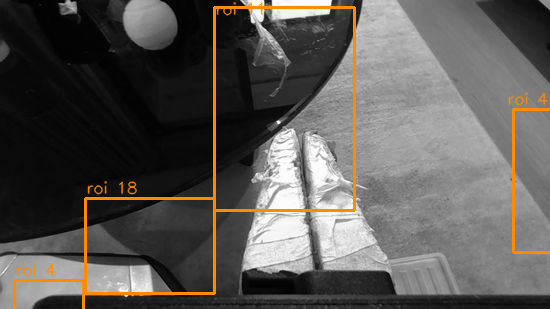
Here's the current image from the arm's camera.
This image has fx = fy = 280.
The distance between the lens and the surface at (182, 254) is 26.3 inches.
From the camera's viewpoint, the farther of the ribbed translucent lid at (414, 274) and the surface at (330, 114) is the surface at (330, 114).
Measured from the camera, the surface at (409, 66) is 37.6 inches away.
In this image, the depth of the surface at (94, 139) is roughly 12.4 inches.
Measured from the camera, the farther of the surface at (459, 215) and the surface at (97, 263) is the surface at (459, 215).
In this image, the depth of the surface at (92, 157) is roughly 12.0 inches.
